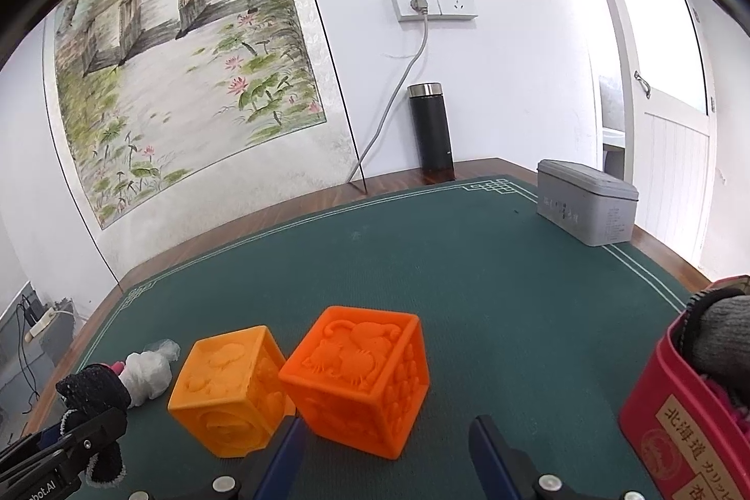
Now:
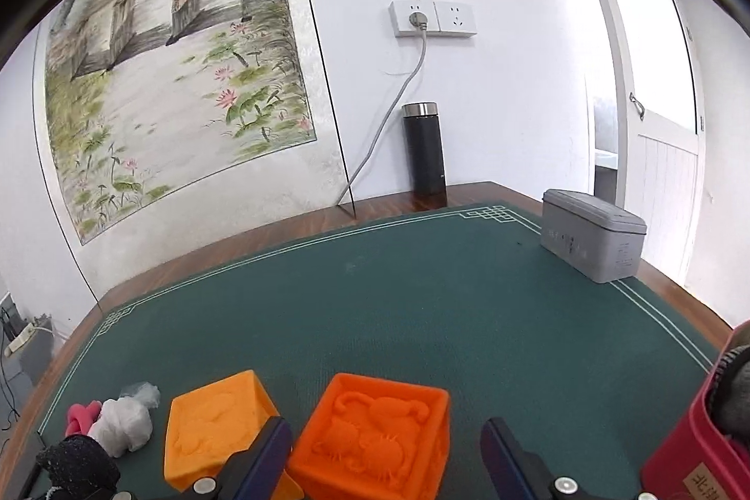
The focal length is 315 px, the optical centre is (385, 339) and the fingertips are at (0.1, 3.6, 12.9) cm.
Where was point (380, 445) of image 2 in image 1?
[356, 357]
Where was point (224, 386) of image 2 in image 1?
[236, 337]
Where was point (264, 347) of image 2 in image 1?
[276, 307]
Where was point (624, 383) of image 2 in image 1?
[606, 334]
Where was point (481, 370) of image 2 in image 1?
[468, 318]
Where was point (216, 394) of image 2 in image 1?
[228, 343]
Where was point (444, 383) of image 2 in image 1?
[433, 328]
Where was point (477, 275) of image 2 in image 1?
[472, 239]
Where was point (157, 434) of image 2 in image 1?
[173, 380]
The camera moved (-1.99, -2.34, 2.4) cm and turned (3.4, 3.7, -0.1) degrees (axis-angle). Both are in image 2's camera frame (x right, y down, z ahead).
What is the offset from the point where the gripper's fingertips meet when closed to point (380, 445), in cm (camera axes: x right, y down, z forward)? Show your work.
Match in image 1: (356, 357)
Lens distortion: small
Corrected for the turn = (356, 357) rotated by (-3.4, -3.7, 0.1) degrees = (335, 376)
Disparity in y = 376 − 445 = -69 px
Pixels from centre = 376 − 339 = 37 px
Depth = (focal length × move down − pixels from centre × move ahead) / disparity = (315 × (-2.34) − 37 × 2.4) / (-69) = (-737.1 − 88.8) / (-69) = -825.9 / (-69) = 12.0 cm
Right of the camera ≈ -0.2 cm
Down from the camera ≈ 4.2 cm
From the fingertips = (right, down, depth) − fingertips = (-0.2, 4.2, 12.0) − (0.1, 3.6, 12.9) = (-0.3, 0.6, -0.9) cm
Is that point where the fingertips would close? yes
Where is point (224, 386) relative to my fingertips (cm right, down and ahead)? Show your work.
Match in image 1: (236, 337)
Lens distortion: too large to triangulate
Estimated depth ≈ 14.7 cm
Right of the camera ≈ -8.4 cm
Down from the camera ≈ 2.5 cm
From the fingertips = (right, down, depth) − fingertips = (-8.4, 2.5, 14.7) − (0.1, 3.6, 12.9) = (-8.5, -1.1, 1.8) cm
Is that point where the fingertips would close? no
